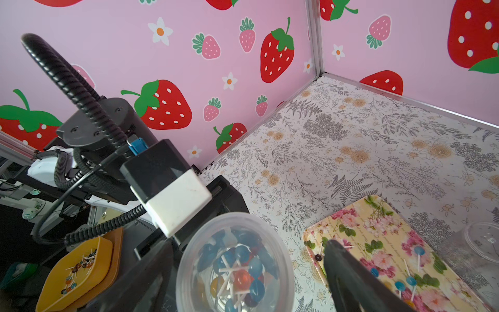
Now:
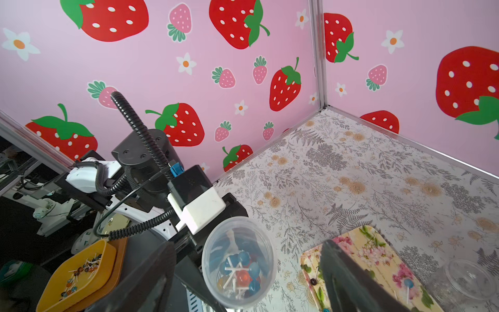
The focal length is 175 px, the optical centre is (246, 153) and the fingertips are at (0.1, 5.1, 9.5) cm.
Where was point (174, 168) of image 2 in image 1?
[134, 146]
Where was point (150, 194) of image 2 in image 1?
[115, 184]
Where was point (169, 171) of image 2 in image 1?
[129, 152]
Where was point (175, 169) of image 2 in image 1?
[135, 147]
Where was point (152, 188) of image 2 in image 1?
[119, 176]
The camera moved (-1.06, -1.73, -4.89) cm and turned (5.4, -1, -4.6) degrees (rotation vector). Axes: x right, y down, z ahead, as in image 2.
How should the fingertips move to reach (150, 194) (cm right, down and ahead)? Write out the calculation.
Match in image 1: (115, 184)
Lens distortion: small
Without the rotation = (115, 184) rotated by (-5.4, 1, 4.6) degrees = (115, 190)
Parallax in x = 115 - 150 = -35 px
Pixels from centre = 115 - 246 = -131 px
Depth = (focal length * move right - pixels from centre * move ahead) / parallax = (175 * (-1.06) - (-131) * (-4.89)) / (-35) = (-185.5 - 640.59) / (-35) = -826.09 / (-35) = 23.6 cm
Right of the camera ≈ -13.0 cm
Down from the camera ≈ 5.3 cm
Offset = (right, down, depth) - fingertips = (-13.0, 5.3, 23.6) - (0.1, 5.1, 9.5) = (-13.1, 0.2, 14.1) cm
Between the fingers? no
